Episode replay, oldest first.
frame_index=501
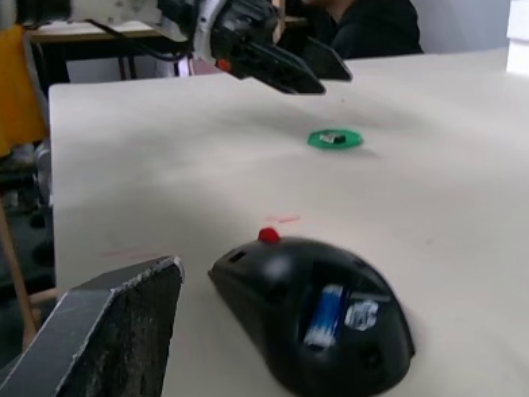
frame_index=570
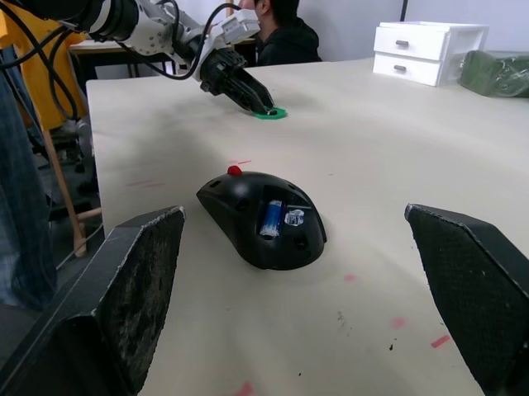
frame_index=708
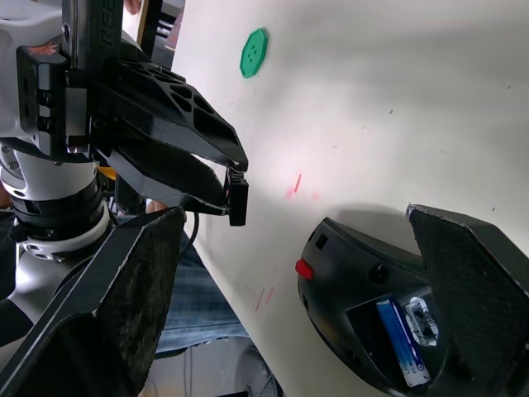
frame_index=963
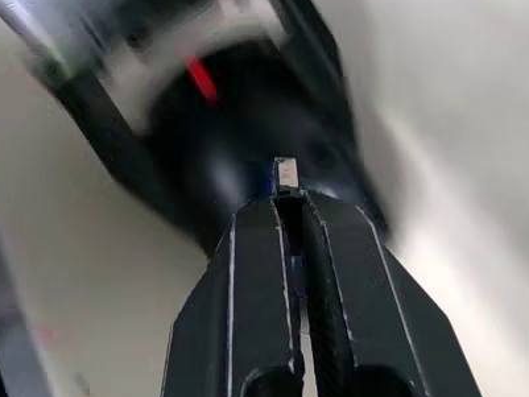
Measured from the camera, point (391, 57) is 0.189 m away.
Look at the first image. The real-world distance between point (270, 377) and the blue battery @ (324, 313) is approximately 0.032 m.
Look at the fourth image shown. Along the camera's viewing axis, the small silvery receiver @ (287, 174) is 0.102 m out.
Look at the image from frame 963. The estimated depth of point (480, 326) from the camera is 0.166 m.
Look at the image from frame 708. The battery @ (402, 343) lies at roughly 0.130 m from the camera.
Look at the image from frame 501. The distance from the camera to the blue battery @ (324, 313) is 0.198 m.
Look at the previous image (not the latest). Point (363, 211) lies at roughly 0.179 m from the camera.
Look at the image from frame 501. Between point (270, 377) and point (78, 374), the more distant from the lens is point (270, 377).
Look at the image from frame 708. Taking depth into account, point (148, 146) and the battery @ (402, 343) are 0.132 m apart.
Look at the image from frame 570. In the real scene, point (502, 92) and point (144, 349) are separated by 0.689 m, point to point.
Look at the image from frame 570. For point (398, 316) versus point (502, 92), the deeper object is point (502, 92).
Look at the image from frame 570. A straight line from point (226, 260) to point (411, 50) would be 0.653 m long.
